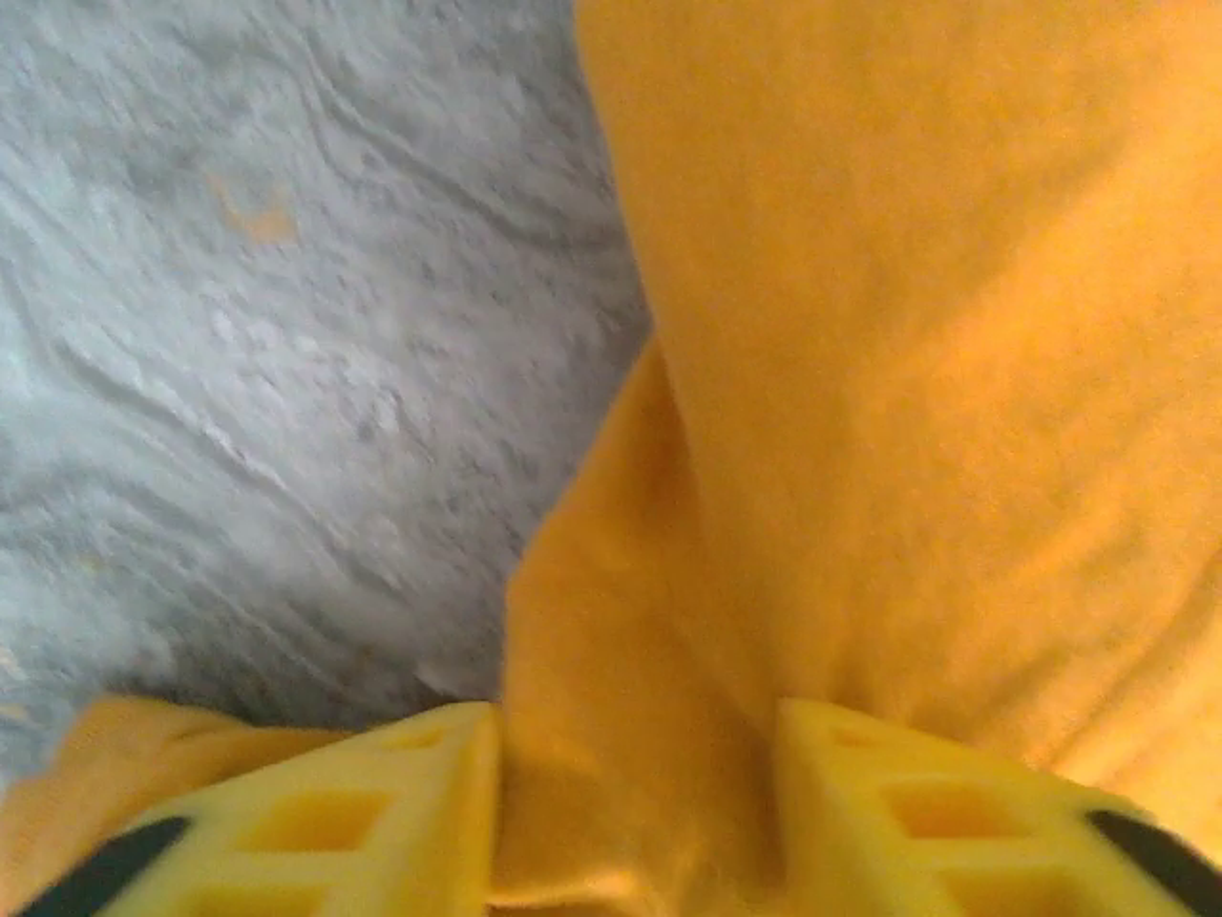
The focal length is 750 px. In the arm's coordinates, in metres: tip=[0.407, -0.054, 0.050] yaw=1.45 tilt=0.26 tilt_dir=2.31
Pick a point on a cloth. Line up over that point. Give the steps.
Cloth: at (902, 476)
Where the gripper would land: (630, 741)
Offset right in the picture ≈ 0.043 m
Offset up in the picture ≈ 0.027 m
Picture right, in the arm's axes = (cos(yaw), sin(yaw)) = (cos(1.45), sin(1.45)) = (0.121, 0.993)
Picture up, in the arm's axes = (-sin(yaw), cos(yaw)) = (-0.993, 0.121)
Move = offset right * picture right + offset up * picture up = 0.043 * (0.121, 0.993) + 0.027 * (-0.993, 0.121) = (-0.022, 0.046) m
New position = tip + move = (0.407, -0.054) + (-0.022, 0.046) = (0.385, -0.008) m
Length of the move = sqrt((-0.022)^2 + 0.046^2) = 0.051 m
Already lined up (within 0.02 m)? 0.051 >= 0.02, so no
